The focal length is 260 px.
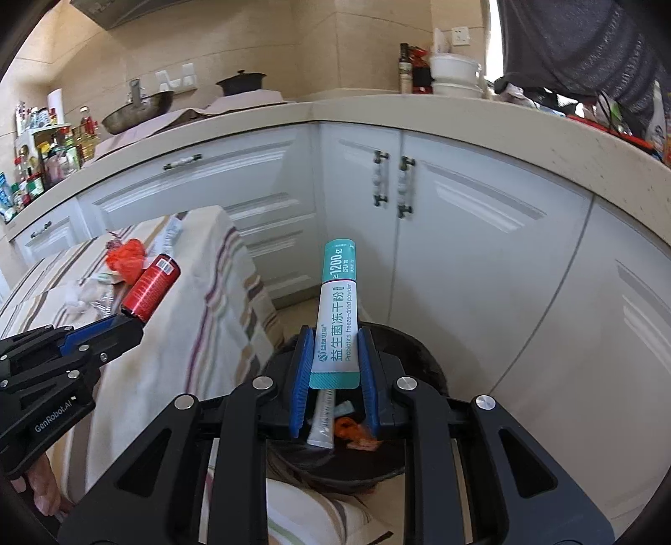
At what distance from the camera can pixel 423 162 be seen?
1.287 ft

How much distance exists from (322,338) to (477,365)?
40.9 centimetres

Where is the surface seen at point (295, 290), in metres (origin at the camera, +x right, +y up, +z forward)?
(-0.168, -0.080, 1.039)

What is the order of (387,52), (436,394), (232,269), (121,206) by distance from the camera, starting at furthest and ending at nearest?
(387,52), (121,206), (232,269), (436,394)

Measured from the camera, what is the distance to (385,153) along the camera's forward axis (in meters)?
0.461

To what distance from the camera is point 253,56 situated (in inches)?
34.26

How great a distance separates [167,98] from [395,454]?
119.5 cm

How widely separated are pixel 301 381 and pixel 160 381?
6.86 inches

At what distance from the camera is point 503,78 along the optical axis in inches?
19.60

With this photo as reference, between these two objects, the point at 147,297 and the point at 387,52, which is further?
the point at 387,52

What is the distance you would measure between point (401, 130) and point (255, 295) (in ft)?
1.581

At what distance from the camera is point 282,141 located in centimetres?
69.6

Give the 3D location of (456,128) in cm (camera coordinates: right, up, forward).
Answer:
(15.6, 18.5, 27.5)

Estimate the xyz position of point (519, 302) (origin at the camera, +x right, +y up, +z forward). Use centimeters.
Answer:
(25.5, -4.5, 29.4)

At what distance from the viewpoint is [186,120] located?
574 mm

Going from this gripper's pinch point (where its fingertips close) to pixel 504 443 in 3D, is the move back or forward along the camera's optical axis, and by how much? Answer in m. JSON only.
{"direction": "back", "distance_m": 0.080}

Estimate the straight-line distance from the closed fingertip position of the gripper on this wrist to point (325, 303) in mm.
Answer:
21

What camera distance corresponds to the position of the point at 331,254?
0.151 metres

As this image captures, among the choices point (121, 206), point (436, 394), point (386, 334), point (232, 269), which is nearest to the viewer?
point (436, 394)

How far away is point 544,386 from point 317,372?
37.1cm

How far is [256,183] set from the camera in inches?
29.01

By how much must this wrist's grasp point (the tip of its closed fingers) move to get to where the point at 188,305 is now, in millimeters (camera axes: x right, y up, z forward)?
(-171, -4, 130)

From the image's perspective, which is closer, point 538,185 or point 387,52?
point 538,185

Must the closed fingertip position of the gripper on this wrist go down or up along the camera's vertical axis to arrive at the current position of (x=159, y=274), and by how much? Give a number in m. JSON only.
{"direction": "up", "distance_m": 0.034}

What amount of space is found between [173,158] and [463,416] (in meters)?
0.795

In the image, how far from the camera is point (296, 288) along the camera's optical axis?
1.034 m

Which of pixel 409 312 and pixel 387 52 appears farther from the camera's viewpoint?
pixel 387 52
